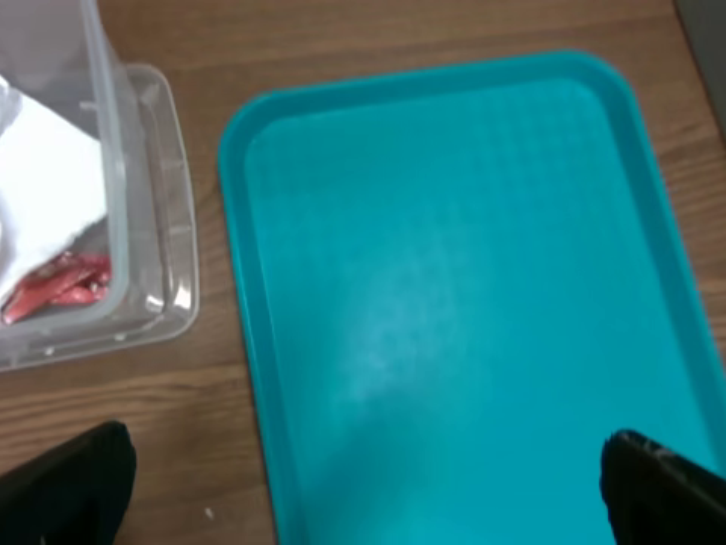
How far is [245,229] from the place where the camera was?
0.320 m

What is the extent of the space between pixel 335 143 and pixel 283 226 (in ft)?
0.228

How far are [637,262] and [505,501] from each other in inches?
7.42

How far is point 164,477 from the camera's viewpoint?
0.296 meters

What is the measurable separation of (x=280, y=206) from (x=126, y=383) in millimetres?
147

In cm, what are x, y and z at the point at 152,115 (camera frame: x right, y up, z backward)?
(-14.1, 10.5, -32.9)

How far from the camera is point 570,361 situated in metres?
0.327

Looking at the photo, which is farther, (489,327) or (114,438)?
(489,327)

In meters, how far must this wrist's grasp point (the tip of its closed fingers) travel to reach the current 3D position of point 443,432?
0.232

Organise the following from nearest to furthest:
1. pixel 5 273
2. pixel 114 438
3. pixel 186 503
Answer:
pixel 114 438 < pixel 5 273 < pixel 186 503

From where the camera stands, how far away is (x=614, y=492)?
0.090 meters

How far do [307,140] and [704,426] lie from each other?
1.094 feet

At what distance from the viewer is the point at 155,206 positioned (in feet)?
1.046

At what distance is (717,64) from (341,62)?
288mm

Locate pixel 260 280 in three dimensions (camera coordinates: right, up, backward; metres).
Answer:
(-0.066, -0.005, -0.319)

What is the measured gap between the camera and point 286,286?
321 mm

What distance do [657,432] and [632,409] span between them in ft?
0.072

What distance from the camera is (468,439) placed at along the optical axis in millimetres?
312

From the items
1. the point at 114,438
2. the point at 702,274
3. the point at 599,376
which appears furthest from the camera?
the point at 702,274

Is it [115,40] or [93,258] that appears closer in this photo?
[93,258]

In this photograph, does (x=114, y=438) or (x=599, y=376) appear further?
(x=599, y=376)

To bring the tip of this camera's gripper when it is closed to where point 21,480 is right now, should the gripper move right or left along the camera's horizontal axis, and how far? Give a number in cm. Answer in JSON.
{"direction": "left", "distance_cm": 4.8}

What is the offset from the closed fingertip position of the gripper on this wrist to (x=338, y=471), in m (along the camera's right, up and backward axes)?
(-0.016, -0.088, -0.207)

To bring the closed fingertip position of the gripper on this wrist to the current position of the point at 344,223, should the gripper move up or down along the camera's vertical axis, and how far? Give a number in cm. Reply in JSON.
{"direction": "up", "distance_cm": 6.7}

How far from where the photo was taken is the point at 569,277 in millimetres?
338

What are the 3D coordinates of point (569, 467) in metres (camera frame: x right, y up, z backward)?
(0.134, -0.126, -0.314)

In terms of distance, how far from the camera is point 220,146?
320 millimetres
